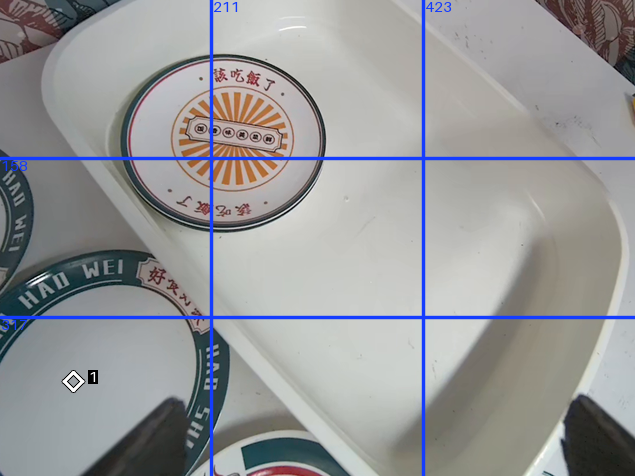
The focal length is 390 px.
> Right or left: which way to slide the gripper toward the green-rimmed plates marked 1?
left
